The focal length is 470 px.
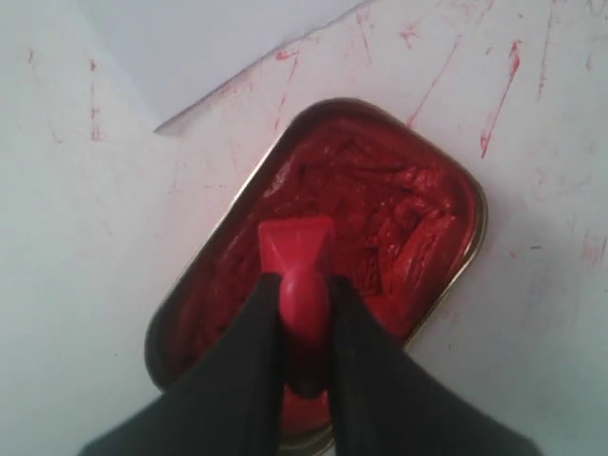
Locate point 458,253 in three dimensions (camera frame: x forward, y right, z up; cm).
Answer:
(17.1, 5.6, -1.6)

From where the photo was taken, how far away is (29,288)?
7.53 inches

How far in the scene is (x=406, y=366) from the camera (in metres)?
0.079

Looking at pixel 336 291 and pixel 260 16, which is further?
pixel 260 16

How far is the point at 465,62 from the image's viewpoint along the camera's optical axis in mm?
183

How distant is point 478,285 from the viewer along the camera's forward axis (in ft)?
0.615

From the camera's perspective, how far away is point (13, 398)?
0.194 m

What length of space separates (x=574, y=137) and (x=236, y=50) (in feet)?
0.445

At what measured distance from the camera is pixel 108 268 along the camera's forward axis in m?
0.190

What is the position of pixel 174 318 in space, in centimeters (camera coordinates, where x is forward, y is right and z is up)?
(18.2, -5.0, -4.3)

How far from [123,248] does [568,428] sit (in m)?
0.193

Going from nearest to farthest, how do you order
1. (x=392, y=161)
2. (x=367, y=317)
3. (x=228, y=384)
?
(x=228, y=384) → (x=367, y=317) → (x=392, y=161)

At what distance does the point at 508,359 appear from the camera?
18.9 cm

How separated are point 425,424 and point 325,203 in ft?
0.393

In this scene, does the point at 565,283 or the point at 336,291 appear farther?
the point at 565,283

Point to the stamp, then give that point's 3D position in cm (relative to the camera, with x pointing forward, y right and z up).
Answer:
[295, 250], at (11.4, -0.2, -1.0)

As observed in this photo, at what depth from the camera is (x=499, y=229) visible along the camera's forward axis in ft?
0.611

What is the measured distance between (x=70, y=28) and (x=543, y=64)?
0.604 feet
